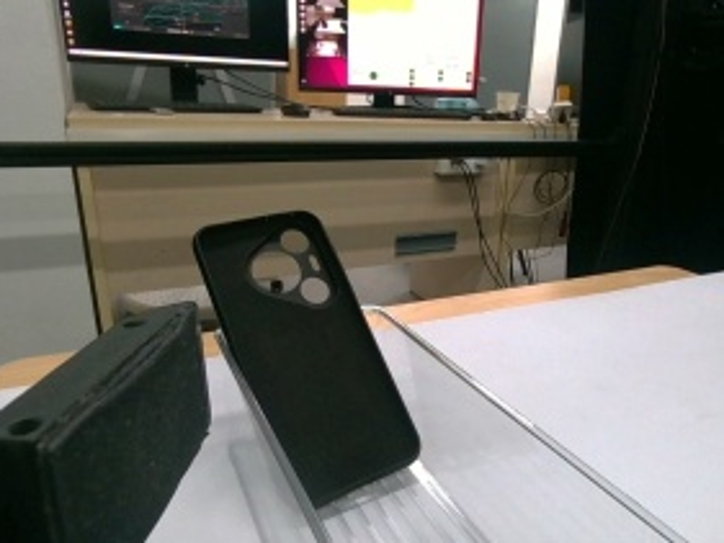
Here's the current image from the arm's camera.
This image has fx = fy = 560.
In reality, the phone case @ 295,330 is 7.6 cm wide.
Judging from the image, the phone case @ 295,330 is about 16.5 cm long.
